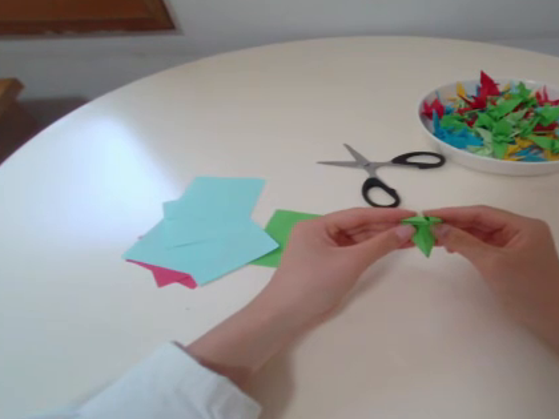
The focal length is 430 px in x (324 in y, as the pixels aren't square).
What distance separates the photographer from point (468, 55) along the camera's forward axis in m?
0.554

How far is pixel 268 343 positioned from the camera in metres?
0.259

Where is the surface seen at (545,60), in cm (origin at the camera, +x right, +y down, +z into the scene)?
(37.5, -28.9, 53.0)

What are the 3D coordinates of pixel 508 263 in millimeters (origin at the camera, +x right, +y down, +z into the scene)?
(136, 45, 234)

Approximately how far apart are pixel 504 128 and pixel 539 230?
17.9cm

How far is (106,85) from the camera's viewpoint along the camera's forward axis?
73.8 cm

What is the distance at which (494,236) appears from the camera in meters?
0.277

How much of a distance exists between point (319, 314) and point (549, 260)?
0.151 metres

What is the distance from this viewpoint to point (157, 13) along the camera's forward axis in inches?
25.99

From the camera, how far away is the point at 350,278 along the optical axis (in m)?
0.265

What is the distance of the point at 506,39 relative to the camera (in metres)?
0.693

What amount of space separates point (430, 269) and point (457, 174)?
0.144 metres

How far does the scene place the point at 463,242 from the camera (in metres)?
0.253

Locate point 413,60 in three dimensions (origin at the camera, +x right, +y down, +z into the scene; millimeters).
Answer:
(184, -280, 565)

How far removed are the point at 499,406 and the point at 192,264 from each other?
253 millimetres

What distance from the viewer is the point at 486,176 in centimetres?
38.5

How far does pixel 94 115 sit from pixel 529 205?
50.7 cm
